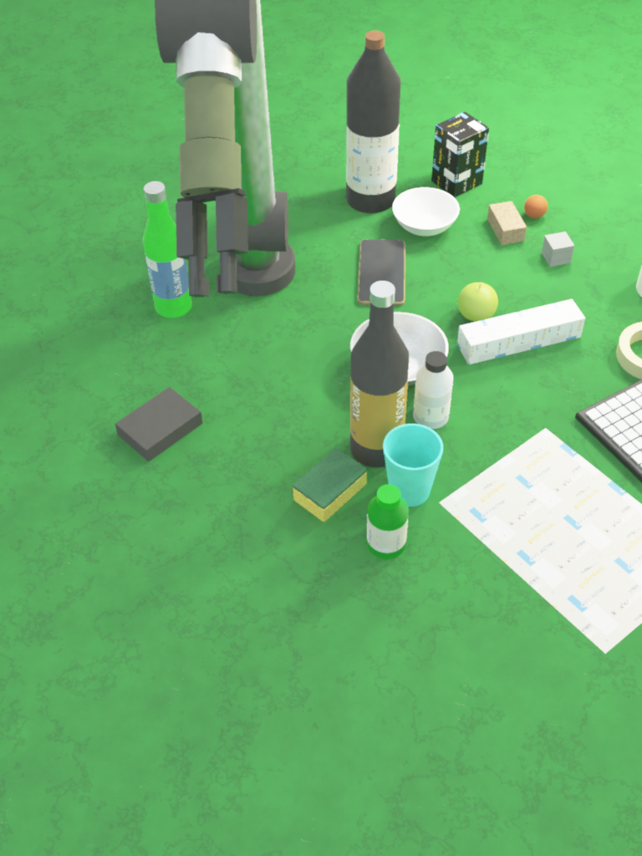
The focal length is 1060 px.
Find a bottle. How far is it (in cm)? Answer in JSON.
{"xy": [377, 379], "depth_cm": 135.4}
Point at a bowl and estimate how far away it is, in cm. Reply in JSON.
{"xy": [425, 211], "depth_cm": 185.2}
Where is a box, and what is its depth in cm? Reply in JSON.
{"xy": [520, 331], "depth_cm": 160.3}
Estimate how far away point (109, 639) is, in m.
1.320
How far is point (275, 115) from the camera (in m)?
2.062
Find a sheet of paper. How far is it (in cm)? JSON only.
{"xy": [562, 533], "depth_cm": 141.2}
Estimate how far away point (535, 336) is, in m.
1.616
